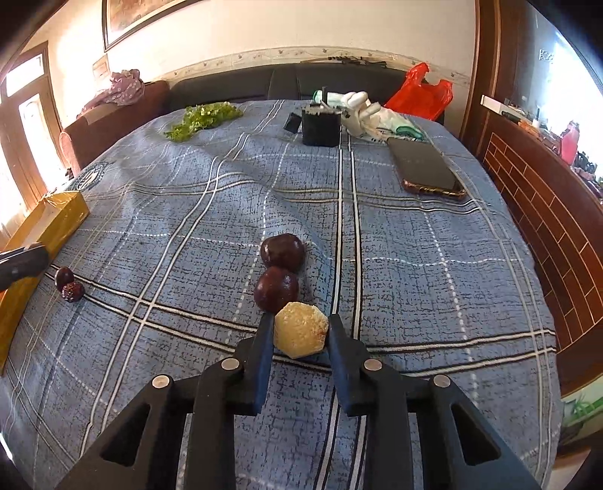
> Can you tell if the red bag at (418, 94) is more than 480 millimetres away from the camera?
yes
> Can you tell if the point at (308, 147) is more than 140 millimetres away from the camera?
yes
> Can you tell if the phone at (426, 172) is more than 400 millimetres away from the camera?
no
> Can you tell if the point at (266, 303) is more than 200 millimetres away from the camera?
no
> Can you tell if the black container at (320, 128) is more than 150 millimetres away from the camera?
yes
